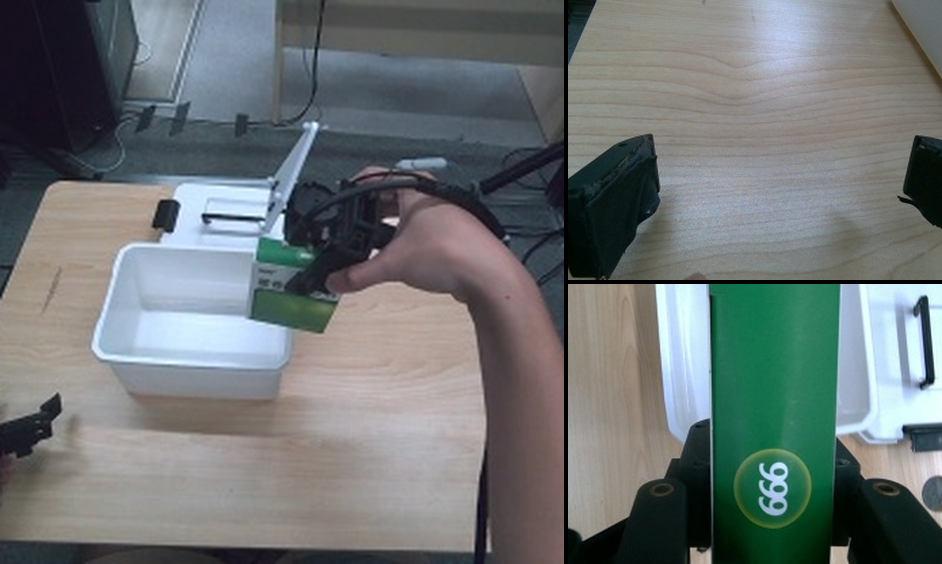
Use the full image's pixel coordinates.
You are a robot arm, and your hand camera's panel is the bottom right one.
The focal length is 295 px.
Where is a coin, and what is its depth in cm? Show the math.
Location: (938, 493)
Endpoints: (937, 476), (937, 511)
Span in the image = 511 - 476 = 35 px
Physical span ~ 4.8 cm
Distance from the camera = focal length * physical span / span in the image = 295 * 4.8 / 35 = 40.5 cm
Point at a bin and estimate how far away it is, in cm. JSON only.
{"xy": [673, 367], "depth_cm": 23.0}
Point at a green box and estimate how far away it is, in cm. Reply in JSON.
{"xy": [774, 400], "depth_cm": 6.6}
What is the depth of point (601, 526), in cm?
33.9
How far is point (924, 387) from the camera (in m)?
0.353
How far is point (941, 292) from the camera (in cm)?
37.6
